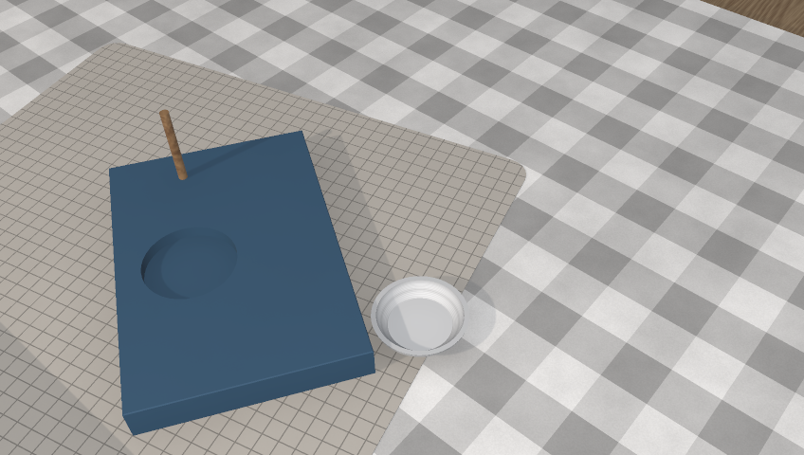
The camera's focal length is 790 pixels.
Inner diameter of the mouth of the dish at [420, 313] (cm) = 4.6
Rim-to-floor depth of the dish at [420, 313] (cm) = 0.8
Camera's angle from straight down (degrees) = 43
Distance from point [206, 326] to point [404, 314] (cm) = 10.2
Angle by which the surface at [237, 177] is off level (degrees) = 0
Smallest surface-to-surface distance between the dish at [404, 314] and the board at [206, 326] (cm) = 0.4
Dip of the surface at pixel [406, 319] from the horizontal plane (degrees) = 0
